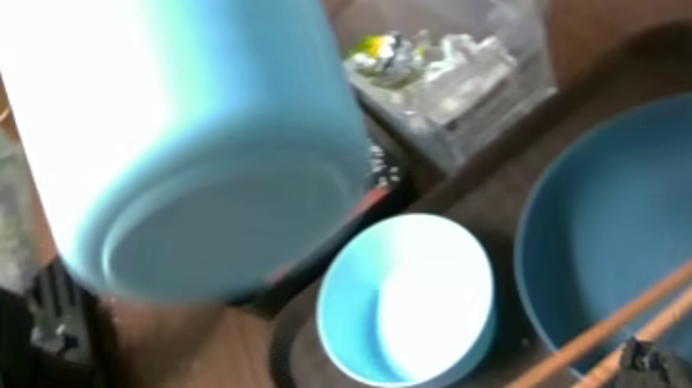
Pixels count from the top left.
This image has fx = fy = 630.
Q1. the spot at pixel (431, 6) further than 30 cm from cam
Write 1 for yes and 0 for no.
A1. 1

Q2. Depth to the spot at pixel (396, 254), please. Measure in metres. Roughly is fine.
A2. Looks like 0.46 m.

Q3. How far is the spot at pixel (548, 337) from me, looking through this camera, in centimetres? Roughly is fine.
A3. Its depth is about 35 cm.

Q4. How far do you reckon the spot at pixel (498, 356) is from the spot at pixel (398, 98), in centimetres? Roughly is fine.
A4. It's about 21 cm.

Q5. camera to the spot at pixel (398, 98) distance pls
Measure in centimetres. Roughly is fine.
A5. It's 50 cm away.

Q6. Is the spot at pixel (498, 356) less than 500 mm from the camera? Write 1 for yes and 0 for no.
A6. 1

